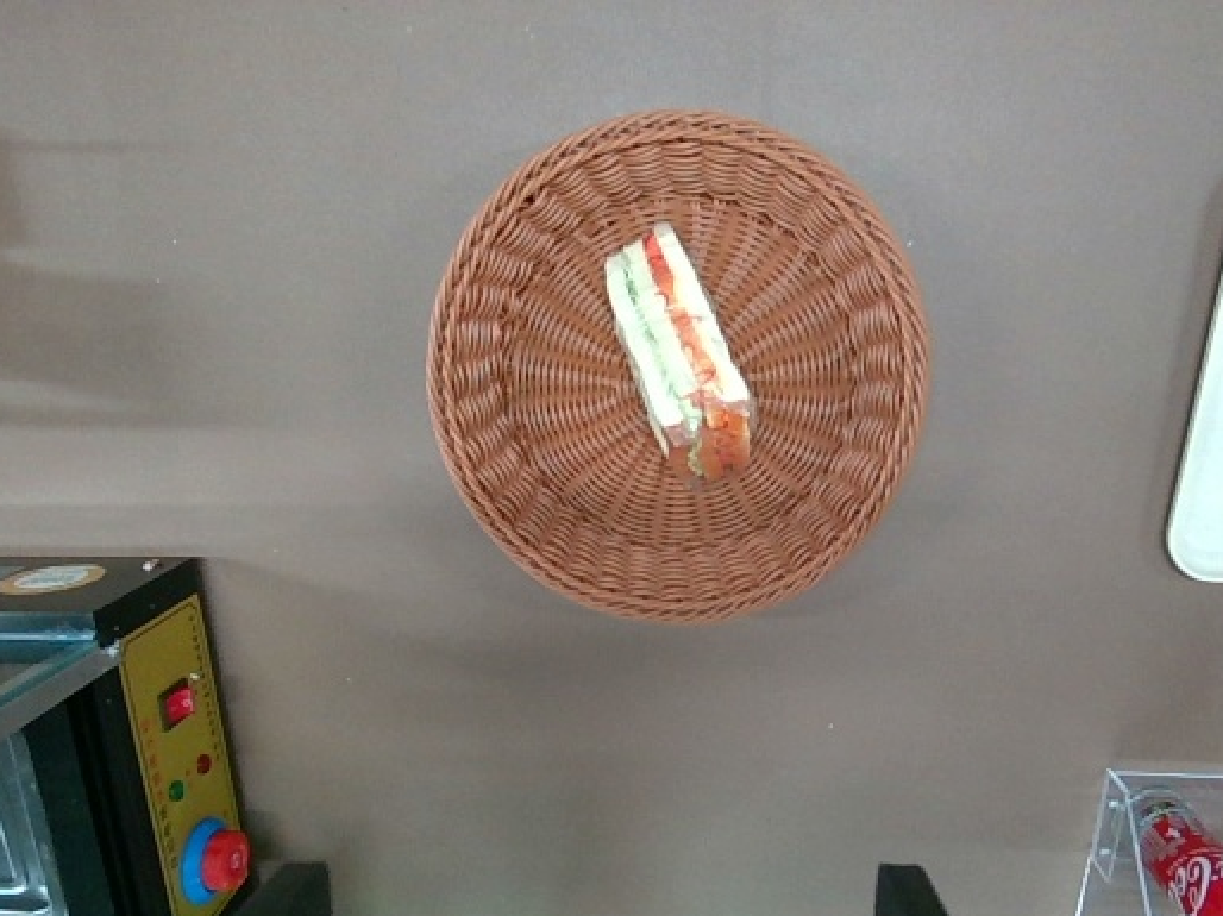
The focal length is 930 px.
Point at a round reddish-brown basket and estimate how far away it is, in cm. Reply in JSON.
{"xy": [531, 477], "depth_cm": 59.6}
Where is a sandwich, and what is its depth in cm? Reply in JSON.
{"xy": [679, 350], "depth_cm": 48.5}
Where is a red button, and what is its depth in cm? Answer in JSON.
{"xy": [203, 762], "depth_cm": 64.0}
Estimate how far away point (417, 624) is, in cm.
65.2
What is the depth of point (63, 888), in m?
0.580
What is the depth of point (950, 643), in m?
0.642
